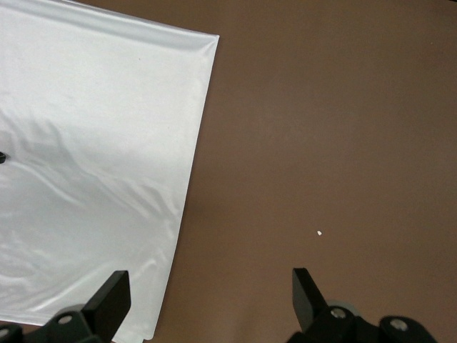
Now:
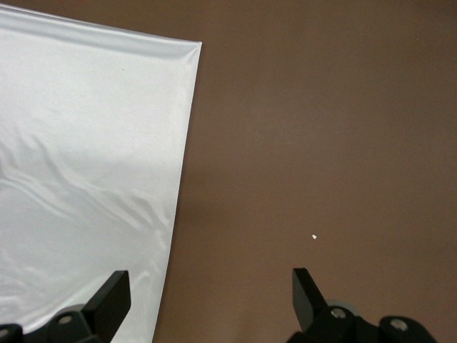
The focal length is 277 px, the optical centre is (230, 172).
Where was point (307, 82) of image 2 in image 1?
[321, 80]
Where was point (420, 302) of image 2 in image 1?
[419, 301]
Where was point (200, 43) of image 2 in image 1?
[217, 36]
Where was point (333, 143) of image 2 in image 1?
[343, 142]
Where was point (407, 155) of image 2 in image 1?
[414, 157]
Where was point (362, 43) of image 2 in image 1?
[377, 44]
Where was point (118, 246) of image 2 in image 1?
[126, 234]
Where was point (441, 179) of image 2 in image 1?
[446, 182]
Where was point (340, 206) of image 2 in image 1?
[347, 204]
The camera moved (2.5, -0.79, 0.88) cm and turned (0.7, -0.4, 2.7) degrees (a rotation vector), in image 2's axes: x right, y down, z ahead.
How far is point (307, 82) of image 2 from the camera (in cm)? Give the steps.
In image 1: (321, 80)
Lens distortion: small
Corrected for the turn = (321, 80) rotated by (-0.7, 0.4, -2.7) degrees = (318, 79)
Parallax in x = 318 - 307 = 11 px
Pixels from centre = 318 - 230 = 88 px
Depth = (focal length * move right - pixels from centre * move ahead) / parallax = (277 * 2.5 - 88 * 0.88) / 11 = (692.5 - 77.44) / 11 = 615.06 / 11 = 55.9 cm
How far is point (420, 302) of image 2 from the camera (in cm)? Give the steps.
In image 1: (419, 301)
Lens distortion: small
Corrected for the turn = (419, 301) rotated by (-0.7, 0.4, -2.7) degrees = (429, 297)
Parallax in x = 429 - 420 = 9 px, too small to triangulate
Depth ~ 60.7 cm
